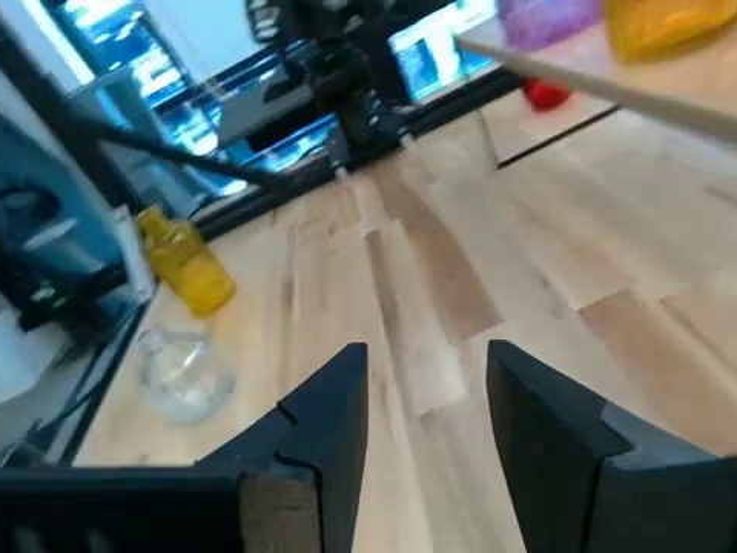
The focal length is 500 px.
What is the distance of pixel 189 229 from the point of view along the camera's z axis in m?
0.56

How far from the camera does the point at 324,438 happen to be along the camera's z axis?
0.07m

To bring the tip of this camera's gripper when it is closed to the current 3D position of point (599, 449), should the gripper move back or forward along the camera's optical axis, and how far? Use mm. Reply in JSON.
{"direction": "back", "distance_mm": 48}

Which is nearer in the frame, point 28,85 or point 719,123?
point 719,123

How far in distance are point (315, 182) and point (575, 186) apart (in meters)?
0.42

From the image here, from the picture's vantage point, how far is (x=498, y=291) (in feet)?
1.25

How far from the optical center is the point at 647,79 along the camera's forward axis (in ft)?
0.71

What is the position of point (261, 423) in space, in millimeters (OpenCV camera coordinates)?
(-15, 20, 69)

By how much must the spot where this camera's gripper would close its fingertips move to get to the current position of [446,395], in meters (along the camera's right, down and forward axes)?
(0.037, 0.059, 0.214)

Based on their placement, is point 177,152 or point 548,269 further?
point 177,152

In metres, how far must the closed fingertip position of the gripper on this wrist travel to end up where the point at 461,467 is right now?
0.19

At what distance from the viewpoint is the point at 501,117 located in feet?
2.16

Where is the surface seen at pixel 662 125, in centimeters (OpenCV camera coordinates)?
(28.0, -14.4, 46.4)

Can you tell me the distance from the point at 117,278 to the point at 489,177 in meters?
0.61

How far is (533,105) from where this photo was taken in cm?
63.4

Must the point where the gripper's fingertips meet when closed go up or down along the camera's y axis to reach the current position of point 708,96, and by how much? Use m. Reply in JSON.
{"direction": "up", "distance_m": 0.087}

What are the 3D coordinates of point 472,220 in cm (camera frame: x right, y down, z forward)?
(10.1, -5.5, 48.4)

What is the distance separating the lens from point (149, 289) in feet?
2.34

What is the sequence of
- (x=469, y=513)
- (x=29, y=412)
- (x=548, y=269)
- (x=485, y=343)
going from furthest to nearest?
(x=29, y=412) > (x=548, y=269) > (x=485, y=343) > (x=469, y=513)

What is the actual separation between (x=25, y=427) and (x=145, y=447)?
267.3 cm

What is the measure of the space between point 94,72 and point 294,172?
3.17 m

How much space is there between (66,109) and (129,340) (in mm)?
321

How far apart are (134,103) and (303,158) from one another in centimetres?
135.0

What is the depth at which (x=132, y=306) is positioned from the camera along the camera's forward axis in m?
0.71

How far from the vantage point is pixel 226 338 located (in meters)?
0.52

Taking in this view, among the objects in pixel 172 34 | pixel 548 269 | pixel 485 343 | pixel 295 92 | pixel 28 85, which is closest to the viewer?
pixel 485 343

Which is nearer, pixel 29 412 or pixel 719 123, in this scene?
pixel 719 123
